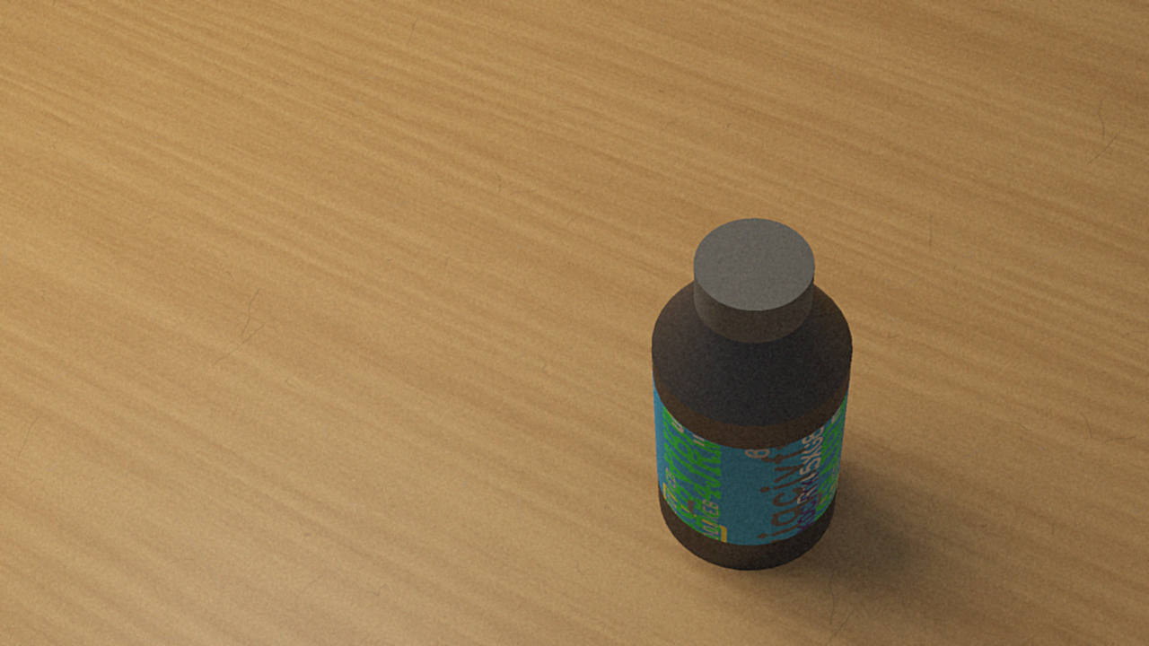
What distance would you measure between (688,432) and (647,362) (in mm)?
95

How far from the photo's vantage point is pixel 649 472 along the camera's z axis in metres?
0.49

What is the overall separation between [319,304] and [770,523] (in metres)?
0.18

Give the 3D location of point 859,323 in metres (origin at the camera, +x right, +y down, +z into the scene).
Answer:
(0.092, 0.000, 0.518)

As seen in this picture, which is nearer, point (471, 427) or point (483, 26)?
point (471, 427)

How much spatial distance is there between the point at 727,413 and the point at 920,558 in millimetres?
95

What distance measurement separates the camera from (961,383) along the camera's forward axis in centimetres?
50.0

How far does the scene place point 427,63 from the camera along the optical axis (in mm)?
608

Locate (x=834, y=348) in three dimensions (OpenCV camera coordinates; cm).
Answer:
(6.7, 0.7, 41.1)

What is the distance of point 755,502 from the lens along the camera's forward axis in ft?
1.43

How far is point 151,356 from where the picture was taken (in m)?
0.53

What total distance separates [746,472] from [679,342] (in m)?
0.04

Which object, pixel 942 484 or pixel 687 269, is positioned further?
pixel 687 269

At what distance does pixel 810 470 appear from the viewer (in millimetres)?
431

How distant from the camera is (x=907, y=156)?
56.1 centimetres

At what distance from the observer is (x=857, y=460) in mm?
486

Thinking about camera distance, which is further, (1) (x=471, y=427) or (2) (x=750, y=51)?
(2) (x=750, y=51)
